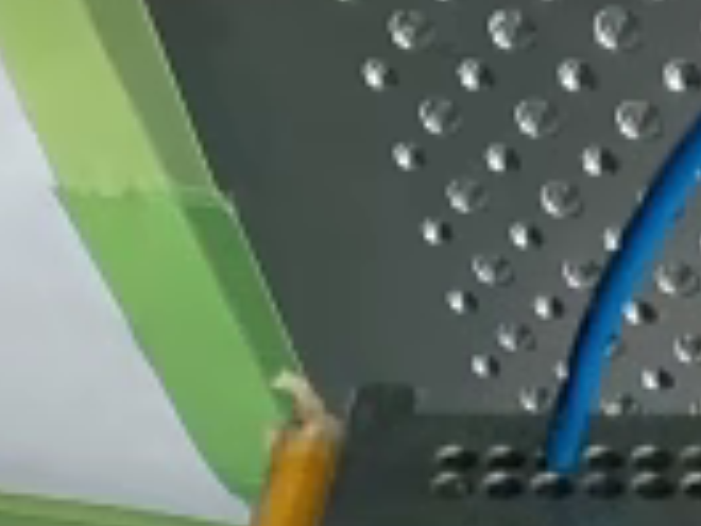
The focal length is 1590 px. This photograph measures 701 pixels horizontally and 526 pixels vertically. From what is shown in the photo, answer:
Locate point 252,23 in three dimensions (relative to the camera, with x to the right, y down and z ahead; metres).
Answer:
(-0.018, -0.046, 0.312)

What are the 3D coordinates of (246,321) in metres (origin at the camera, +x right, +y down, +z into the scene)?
(-0.024, 0.014, 0.380)

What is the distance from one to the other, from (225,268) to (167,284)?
0.020 meters

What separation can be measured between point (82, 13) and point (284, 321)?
0.286ft

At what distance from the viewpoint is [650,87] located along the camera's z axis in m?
0.282

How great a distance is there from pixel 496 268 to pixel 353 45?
6.1 centimetres

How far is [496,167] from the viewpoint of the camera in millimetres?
313

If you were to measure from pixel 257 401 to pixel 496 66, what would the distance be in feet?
0.455

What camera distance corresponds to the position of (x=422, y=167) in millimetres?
321

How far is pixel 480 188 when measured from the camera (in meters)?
0.321

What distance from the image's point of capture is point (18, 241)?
1.292ft

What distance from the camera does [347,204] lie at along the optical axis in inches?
13.28

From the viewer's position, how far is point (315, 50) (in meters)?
0.310

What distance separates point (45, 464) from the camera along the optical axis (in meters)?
0.471

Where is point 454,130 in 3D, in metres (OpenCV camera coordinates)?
(0.020, -0.026, 0.310)

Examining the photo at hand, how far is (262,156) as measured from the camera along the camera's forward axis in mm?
337
